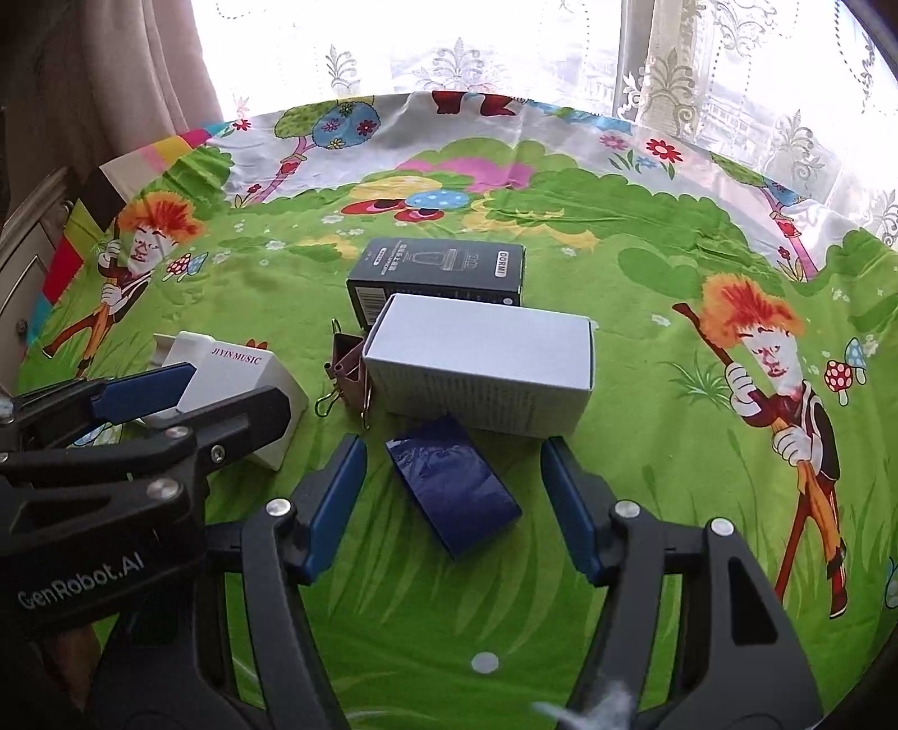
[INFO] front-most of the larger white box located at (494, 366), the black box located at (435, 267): The larger white box.
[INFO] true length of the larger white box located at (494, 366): 82 millimeters.
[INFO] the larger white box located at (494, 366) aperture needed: 50 millimeters.
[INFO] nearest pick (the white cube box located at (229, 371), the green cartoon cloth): The white cube box.
